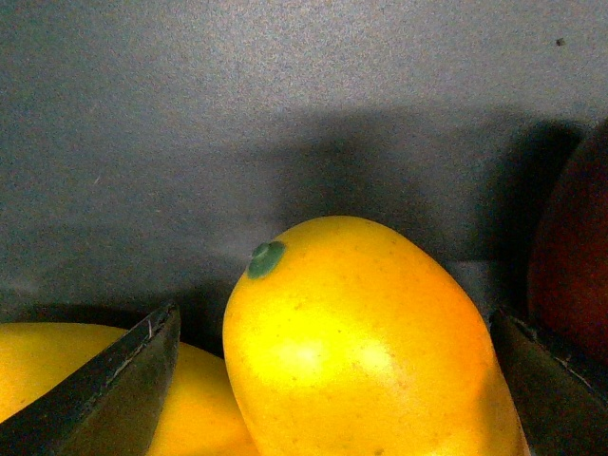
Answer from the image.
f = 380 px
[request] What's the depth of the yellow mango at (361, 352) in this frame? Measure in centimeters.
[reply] 6.7 cm, roughly.
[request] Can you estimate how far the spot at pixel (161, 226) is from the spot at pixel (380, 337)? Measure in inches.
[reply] Looks like 3.0 in.
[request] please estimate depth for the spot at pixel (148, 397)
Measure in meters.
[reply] The spot at pixel (148, 397) sits about 0.083 m away.
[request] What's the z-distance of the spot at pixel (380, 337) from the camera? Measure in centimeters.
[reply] That's 6.8 cm.
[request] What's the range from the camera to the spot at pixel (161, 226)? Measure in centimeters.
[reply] Roughly 11.4 cm.
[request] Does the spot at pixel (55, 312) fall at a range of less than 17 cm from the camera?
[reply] yes
